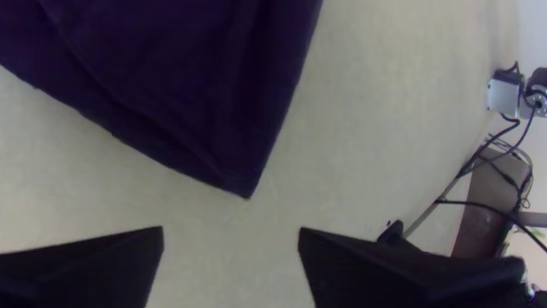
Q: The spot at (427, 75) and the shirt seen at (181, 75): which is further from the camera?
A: the spot at (427, 75)
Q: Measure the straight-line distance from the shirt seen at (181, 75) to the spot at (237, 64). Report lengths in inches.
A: 1.3 inches
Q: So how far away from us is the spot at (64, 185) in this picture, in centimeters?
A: 13.5 centimeters
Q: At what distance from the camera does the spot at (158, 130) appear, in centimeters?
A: 15.4 centimeters
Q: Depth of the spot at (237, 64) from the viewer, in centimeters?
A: 16.4 centimeters
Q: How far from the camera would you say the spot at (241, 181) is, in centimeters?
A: 19.0 centimeters
